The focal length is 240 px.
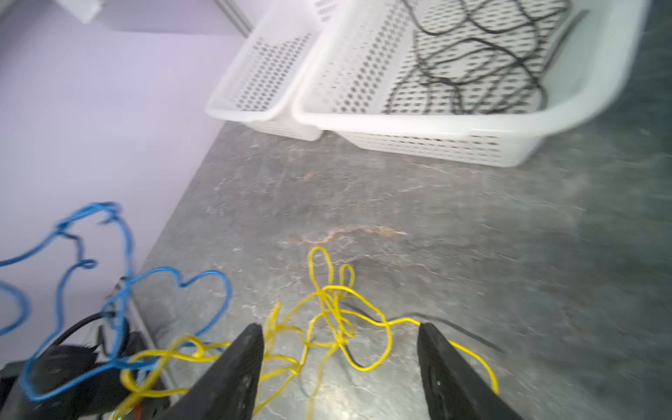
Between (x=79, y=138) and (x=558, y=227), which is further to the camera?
(x=79, y=138)

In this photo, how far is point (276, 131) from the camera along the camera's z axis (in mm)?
416

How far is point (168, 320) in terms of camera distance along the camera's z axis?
0.42m

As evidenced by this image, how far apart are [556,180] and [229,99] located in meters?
0.52

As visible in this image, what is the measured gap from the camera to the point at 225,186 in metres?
0.51

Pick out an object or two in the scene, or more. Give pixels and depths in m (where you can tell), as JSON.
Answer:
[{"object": "blue cable", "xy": [228, 291]}, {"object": "tabletop", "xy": [399, 204], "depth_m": 0.272}]

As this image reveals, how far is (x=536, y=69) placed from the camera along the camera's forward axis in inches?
9.55

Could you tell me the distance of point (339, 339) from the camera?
0.24m

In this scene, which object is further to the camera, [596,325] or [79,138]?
[79,138]

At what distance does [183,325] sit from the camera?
39.3 centimetres

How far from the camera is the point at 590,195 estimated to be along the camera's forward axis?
18.7cm

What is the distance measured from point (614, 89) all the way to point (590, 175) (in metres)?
0.11

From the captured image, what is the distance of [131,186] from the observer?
0.58 metres

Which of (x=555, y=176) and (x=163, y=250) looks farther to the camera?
(x=163, y=250)

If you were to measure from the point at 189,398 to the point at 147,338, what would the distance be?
526mm

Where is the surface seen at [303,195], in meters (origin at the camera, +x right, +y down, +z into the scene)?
(-0.055, -0.010, 0.364)

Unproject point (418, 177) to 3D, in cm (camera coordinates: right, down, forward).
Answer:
(9.1, -2.6, 27.3)

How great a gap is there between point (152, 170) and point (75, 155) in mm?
132
